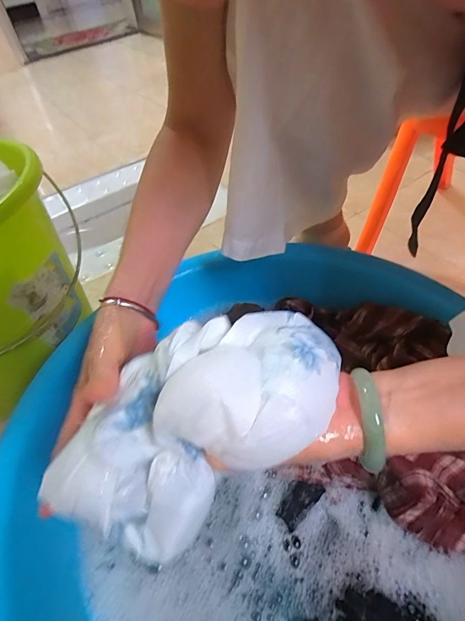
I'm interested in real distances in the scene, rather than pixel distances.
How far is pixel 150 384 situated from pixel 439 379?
0.605ft

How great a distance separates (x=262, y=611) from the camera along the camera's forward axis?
298mm

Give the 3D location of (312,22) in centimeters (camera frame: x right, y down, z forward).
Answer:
(5.4, -19.6, 23.7)

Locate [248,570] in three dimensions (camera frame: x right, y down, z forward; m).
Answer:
(0.015, 0.236, 0.316)

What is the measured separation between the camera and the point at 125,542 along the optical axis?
8.43 inches

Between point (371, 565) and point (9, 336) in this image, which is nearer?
point (371, 565)

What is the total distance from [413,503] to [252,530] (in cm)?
14.8

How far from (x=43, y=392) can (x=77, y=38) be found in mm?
2526

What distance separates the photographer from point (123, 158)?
1.166m

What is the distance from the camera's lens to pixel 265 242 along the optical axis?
37.8 centimetres

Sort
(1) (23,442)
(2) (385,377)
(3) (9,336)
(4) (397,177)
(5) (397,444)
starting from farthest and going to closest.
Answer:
(4) (397,177)
(3) (9,336)
(1) (23,442)
(2) (385,377)
(5) (397,444)

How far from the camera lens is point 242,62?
0.852ft

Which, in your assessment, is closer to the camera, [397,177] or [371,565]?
[371,565]

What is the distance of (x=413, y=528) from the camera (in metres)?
0.309

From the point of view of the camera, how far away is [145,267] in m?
0.328

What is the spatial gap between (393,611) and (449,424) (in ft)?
0.656

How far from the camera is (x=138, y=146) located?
3.990ft

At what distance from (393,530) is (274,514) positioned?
109mm

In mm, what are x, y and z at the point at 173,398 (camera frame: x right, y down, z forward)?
(-34, 50, 200)

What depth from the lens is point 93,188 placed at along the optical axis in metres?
0.991

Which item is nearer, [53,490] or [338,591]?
[53,490]

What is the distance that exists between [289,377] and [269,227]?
0.219 m

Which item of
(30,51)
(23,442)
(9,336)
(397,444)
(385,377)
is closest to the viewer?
(397,444)
